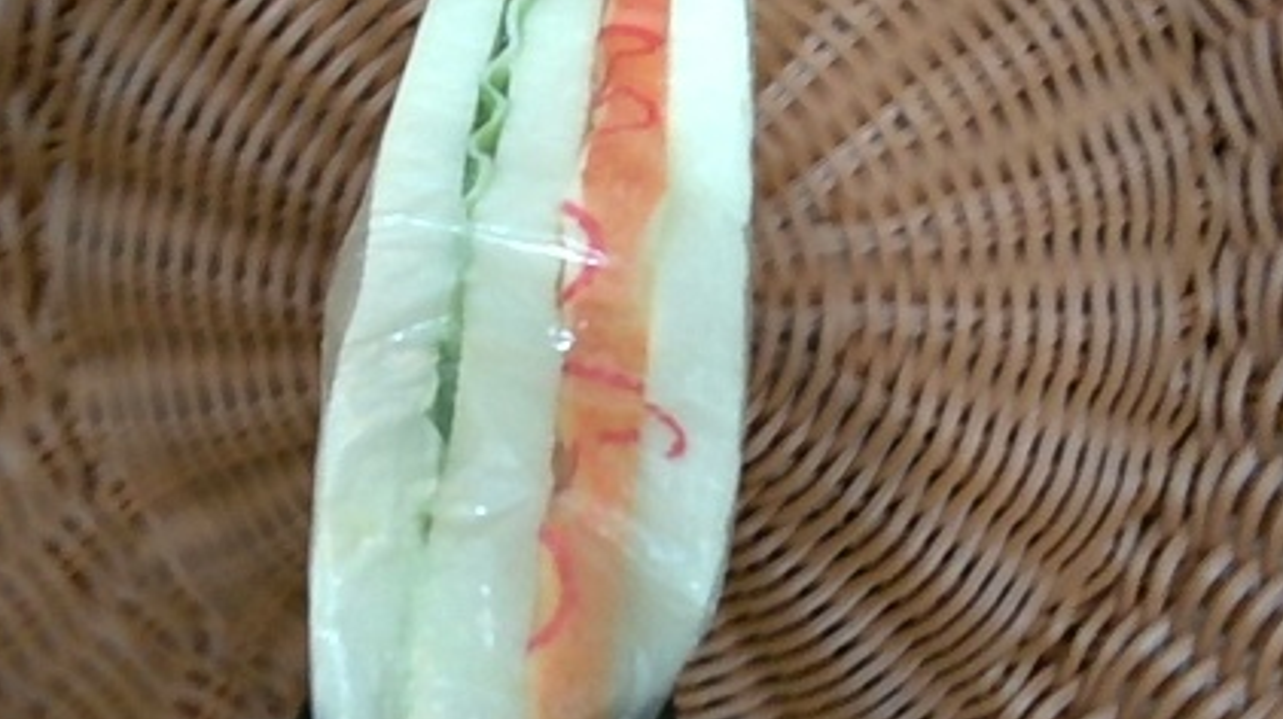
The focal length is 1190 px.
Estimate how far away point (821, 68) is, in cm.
20.6
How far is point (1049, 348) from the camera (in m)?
0.21
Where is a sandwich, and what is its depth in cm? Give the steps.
Position in the image: (531, 498)
Opposite edges: (317, 452), (739, 480)
Size in the image = sqrt((739 - 317)**2 + (480 - 452)**2) = 423 px
Real size ~ 4.8 cm
Depth = focal length * real size / size in the image = 1190 * 4.8 / 423 = 13.5 cm
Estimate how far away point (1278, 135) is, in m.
0.20
